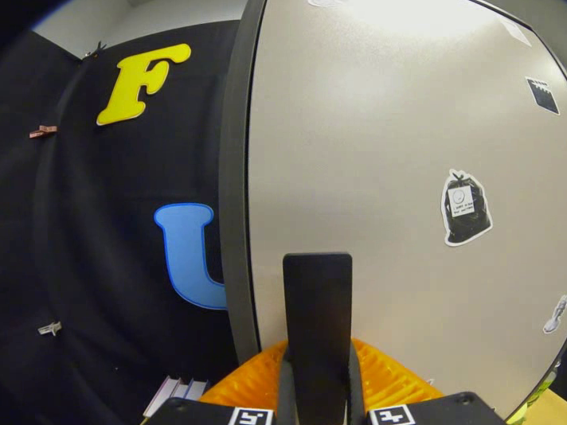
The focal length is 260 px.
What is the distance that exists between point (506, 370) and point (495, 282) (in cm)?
13.2

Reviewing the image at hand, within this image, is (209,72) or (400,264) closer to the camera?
(400,264)

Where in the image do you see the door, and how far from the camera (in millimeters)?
(423, 173), 138 millimeters

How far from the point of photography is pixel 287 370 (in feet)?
0.32

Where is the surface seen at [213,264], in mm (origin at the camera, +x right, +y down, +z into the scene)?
(-147, 121, 520)

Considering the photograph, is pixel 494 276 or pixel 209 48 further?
pixel 209 48

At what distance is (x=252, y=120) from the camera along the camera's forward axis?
5.58 inches

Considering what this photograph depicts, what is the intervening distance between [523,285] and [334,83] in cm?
22.4

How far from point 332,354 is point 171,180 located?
494 mm

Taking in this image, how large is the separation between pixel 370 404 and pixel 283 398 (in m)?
0.03

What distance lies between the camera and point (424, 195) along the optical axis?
0.452 ft

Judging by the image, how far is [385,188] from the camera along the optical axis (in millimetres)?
139

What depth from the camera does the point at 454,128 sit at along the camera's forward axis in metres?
0.14

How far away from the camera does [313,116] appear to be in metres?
0.14

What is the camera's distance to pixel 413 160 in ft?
0.45

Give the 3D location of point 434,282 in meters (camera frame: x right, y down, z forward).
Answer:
(0.093, 0.049, 0.137)

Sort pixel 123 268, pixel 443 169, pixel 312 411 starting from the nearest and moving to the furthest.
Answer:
pixel 312 411 → pixel 443 169 → pixel 123 268

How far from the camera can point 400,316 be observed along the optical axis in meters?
0.14
